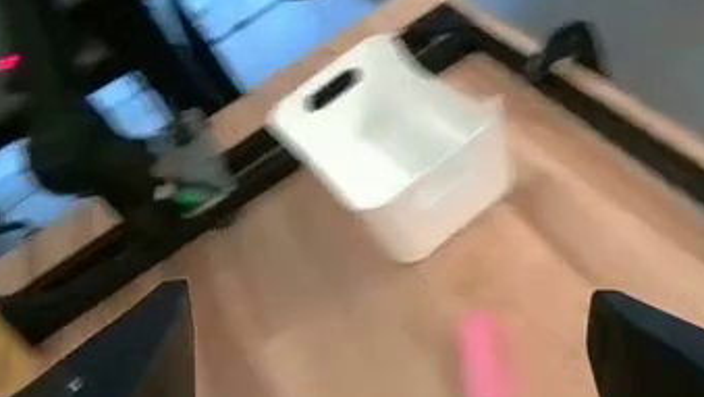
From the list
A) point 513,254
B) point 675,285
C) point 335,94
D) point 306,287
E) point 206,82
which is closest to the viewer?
point 675,285

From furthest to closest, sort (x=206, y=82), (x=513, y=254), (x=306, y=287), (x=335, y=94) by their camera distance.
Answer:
(x=206, y=82) > (x=335, y=94) > (x=306, y=287) > (x=513, y=254)

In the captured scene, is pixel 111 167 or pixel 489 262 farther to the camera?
pixel 111 167

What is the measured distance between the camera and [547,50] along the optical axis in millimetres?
584

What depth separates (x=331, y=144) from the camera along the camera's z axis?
631 mm

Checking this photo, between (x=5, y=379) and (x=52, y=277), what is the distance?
0.512 ft

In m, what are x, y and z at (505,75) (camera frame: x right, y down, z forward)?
(0.147, -0.117, 0.643)

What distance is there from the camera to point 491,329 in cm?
46.7

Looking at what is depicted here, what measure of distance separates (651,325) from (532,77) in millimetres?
535

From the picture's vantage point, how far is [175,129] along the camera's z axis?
776mm

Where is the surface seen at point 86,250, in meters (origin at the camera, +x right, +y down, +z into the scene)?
(-0.279, 0.054, 0.718)

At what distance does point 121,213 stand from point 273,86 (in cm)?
25.0

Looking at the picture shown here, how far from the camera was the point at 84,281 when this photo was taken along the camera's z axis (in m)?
0.67

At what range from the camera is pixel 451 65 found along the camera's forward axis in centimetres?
68.8

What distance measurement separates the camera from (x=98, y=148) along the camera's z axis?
58.8 cm

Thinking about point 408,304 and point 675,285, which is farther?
point 408,304

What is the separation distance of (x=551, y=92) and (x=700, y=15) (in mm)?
1519

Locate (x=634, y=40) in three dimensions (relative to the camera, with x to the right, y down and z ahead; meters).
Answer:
(0.798, -0.446, 1.877)

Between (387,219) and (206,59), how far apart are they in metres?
1.02

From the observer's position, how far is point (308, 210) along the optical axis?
63.5 centimetres

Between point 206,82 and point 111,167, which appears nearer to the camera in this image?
point 111,167

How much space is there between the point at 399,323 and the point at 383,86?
9.30 inches

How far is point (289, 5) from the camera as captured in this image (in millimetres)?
2843
